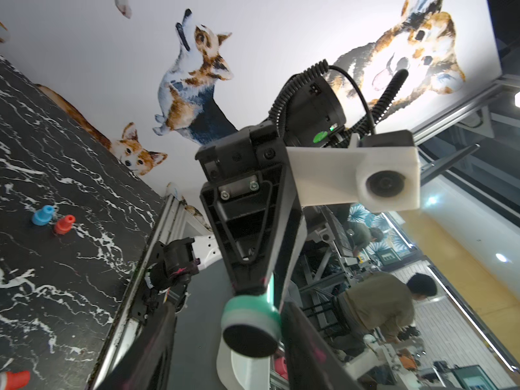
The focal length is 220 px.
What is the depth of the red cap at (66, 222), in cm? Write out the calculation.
True size: about 4.3 cm
Opposite edges: (56, 232), (73, 216)
Apparent size = sqrt((73 - 56)^2 + (232 - 216)^2) = 23 px
Distance = focal length * true size / apparent size = 220 * 4.3 / 23 = 41.1 cm
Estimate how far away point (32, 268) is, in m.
0.37
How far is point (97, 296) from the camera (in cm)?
42.6
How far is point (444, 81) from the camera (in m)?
0.54
